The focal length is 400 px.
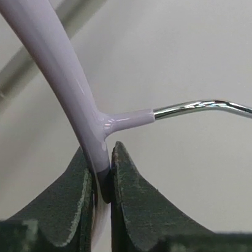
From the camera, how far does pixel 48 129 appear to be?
0.423 meters

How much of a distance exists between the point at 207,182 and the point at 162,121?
3.04 inches

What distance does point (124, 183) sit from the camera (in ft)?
0.340

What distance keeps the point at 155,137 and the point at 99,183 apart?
0.299 metres

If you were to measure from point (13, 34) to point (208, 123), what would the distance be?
0.217 m

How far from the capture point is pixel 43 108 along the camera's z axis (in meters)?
0.417

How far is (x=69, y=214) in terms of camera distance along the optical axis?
83 millimetres

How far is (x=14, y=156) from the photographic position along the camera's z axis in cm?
43.8

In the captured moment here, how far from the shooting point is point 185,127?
400mm

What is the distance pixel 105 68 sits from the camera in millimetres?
395

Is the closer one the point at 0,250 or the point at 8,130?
the point at 0,250

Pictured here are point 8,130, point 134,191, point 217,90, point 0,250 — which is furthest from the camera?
point 8,130

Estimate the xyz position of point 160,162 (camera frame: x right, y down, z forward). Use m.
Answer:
(0.034, 0.036, 0.413)

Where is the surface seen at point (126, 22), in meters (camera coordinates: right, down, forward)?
(0.000, -0.100, 0.380)

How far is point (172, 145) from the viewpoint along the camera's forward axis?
1.334 ft

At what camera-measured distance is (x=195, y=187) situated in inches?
16.33

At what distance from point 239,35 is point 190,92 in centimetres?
6.9

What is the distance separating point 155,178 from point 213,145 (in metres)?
0.069

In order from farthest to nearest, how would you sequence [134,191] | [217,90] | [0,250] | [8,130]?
[8,130], [217,90], [134,191], [0,250]

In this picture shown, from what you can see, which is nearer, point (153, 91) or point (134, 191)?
point (134, 191)

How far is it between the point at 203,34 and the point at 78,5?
16.6cm

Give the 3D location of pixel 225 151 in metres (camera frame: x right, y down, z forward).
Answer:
(0.098, 0.024, 0.399)
